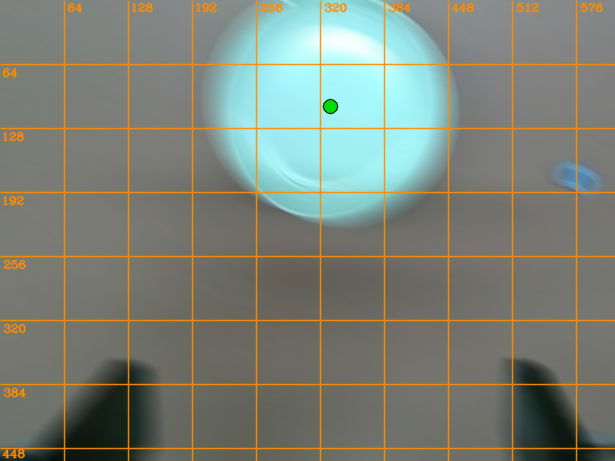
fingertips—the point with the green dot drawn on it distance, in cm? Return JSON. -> {"result_cm": 38.9}
